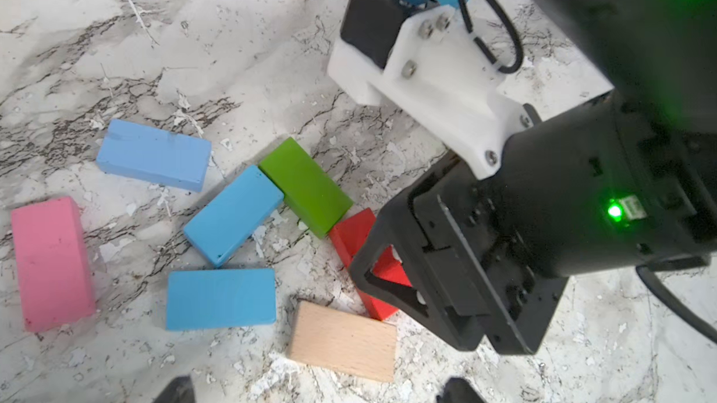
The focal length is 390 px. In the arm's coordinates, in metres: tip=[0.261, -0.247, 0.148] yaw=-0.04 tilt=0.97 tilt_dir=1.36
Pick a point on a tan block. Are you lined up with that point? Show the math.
Tan block: pixel (343, 339)
Where the gripper would land if lowered vertically: (254, 389)
Offset right in the picture ≈ 0.047 m
Offset up in the picture ≈ 0.023 m
Picture right, in the arm's axes = (cos(yaw), sin(yaw)) = (cos(-0.04), sin(-0.04)) = (0.999, -0.040)
Picture up, in the arm's axes = (-sin(yaw), cos(yaw)) = (0.040, 0.999)
Move = offset right × picture right + offset up × picture up = 0.047 × (0.999, -0.040) + 0.023 × (0.040, 0.999) = (0.048, 0.021) m
Goal = tip + move = (0.261, -0.247) + (0.048, 0.021) = (0.309, -0.226) m
Length of the move = √(0.048² + 0.021²) = 0.052 m
Lined up (within 0.02 m)? 0.052 ≥ 0.02, so no
